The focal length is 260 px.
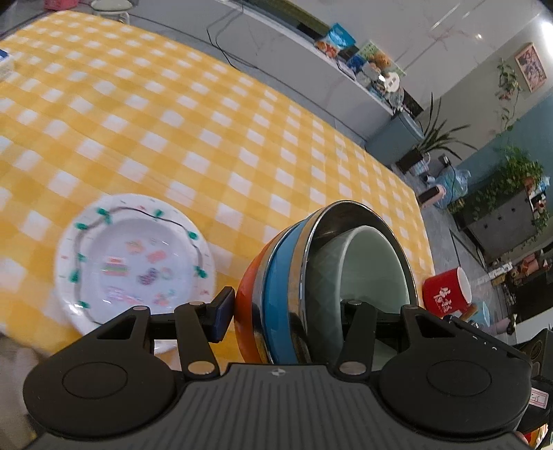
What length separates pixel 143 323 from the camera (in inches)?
3.05

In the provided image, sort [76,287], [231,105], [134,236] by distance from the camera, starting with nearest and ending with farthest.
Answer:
1. [76,287]
2. [134,236]
3. [231,105]

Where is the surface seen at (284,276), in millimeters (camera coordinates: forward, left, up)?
(109, -3, -20)

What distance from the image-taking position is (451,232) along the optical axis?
6.888 feet

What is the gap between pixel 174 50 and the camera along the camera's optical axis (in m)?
0.393

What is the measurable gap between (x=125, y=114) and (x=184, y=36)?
4.703ft

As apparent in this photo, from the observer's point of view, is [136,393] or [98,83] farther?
[98,83]

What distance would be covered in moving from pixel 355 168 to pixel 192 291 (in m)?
0.443

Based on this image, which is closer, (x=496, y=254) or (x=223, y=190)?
(x=223, y=190)

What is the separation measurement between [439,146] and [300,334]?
7.169 ft

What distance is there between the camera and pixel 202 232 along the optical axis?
0.266 m

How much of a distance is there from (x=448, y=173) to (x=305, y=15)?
181.8 centimetres

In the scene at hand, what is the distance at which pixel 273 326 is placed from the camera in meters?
0.104

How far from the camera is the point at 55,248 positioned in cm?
16.7

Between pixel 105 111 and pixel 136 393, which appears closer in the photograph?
pixel 136 393

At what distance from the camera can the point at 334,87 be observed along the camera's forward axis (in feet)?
4.810

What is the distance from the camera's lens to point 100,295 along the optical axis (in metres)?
0.168

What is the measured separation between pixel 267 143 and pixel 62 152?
0.304 metres

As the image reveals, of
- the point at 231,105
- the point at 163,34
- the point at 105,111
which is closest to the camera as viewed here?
the point at 105,111

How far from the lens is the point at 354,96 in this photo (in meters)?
1.494

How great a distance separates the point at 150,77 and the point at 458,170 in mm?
2691

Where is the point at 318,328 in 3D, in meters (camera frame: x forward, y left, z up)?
(0.102, -0.018, -0.041)

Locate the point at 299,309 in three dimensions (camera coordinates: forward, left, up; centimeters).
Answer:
(9.8, -0.9, -3.1)
